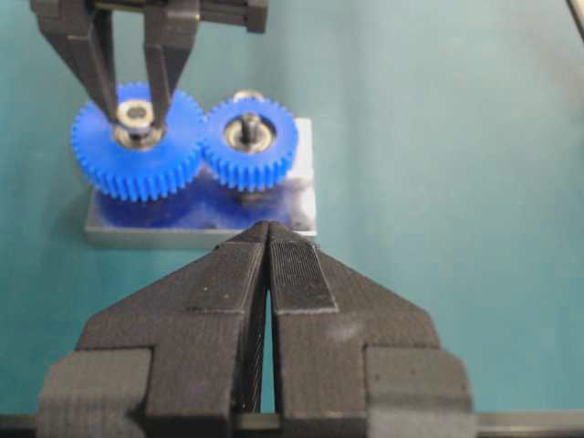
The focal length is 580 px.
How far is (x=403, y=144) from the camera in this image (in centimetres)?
45.3

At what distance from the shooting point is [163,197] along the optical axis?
392mm

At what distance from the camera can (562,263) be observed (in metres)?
0.400

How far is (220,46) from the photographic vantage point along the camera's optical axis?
506mm

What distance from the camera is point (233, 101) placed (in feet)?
1.261

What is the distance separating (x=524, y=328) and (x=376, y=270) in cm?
10.1

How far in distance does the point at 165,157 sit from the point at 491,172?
247 mm

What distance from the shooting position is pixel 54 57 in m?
0.489

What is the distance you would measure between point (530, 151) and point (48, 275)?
0.367 meters

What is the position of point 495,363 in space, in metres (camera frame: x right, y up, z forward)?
(0.133, -0.092, 0.358)

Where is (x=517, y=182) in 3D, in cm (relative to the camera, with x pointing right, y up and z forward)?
(17.8, 2.4, 43.7)

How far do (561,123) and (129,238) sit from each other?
354 mm

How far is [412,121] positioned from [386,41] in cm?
9.7

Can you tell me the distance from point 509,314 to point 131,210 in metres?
0.257

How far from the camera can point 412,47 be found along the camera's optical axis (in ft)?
1.694

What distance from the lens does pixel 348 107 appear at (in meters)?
0.472

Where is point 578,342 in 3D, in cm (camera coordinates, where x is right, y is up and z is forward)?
(19.0, -8.1, 36.8)

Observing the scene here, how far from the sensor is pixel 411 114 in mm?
472
